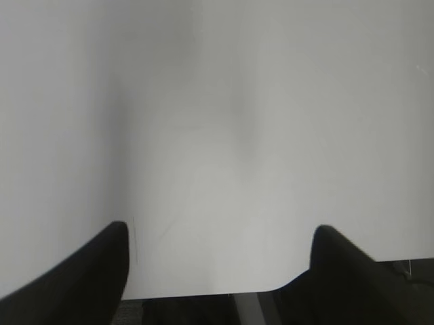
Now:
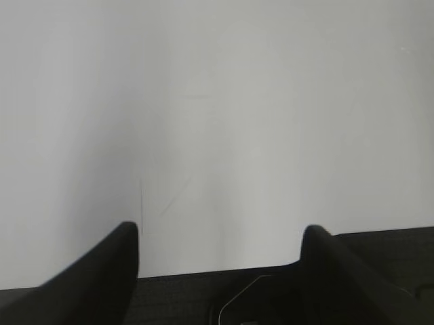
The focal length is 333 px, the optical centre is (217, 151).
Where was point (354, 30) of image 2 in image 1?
[360, 48]
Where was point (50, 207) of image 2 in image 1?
[52, 242]
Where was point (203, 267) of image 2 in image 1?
[191, 295]
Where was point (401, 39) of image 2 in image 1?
[413, 59]
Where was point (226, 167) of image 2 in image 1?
[213, 205]
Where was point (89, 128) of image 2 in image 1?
[79, 166]
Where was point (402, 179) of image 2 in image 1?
[387, 217]
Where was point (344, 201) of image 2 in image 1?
hidden
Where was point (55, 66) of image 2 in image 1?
[38, 98]
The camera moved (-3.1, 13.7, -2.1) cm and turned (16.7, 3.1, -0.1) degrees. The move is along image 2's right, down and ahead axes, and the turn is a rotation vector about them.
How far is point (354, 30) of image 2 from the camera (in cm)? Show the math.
Match in image 1: (360, 48)
Lens distortion: small
With the camera's turn undone = (360, 48) rotated by (-16.7, -3.1, 0.1) degrees = (333, 149)
Disparity in y = 149 − 30 = 119 px
Pixels from centre = 149 − 151 = -2 px
Depth = (focal length × move down − pixels from centre × move ahead) ÷ disparity = (333 × 13.7 − (-2) × (-2.1)) ÷ 119 = (4562.1 − 4.2) ÷ 119 = 4557.9 ÷ 119 = 38.3 cm
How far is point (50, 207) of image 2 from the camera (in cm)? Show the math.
Match in image 1: (52, 242)
Lens distortion: small
With the camera's turn undone = (52, 242) rotated by (-16.7, -3.1, 0.1) degrees = (3, 364)
Disparity in y = 364 − 207 = 157 px
Pixels from centre = 364 − 151 = 213 px
Depth = (focal length × move down − pixels from centre × move ahead) ÷ disparity = (333 × 13.7 − 213 × (-2.1)) ÷ 157 = (4562.1 − (-447.3)) ÷ 157 = 5009.4 ÷ 157 = 31.9 cm
